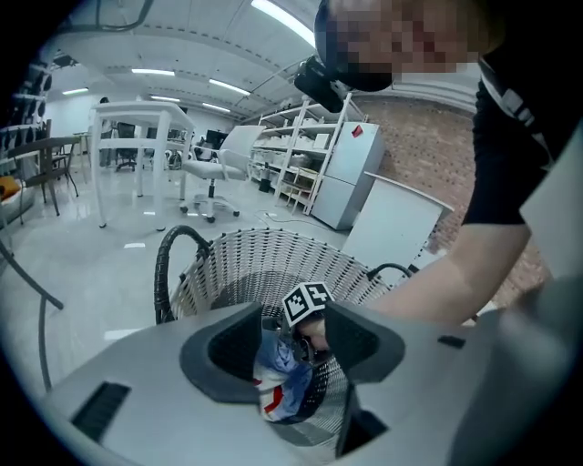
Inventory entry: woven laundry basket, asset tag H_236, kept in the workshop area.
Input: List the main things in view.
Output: A woven basket with fabric in it, a person, a white table, chairs, shelves, a fridge-like cabinet and a brick wall are in view.
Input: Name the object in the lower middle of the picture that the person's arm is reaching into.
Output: It is a woven basket with dark handles.
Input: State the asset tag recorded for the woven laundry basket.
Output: The asset tag recorded for the woven laundry basket is H_236.
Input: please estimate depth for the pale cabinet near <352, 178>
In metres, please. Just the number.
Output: 1.62
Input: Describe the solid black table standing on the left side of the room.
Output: The table on the left side of the room is white, not black.
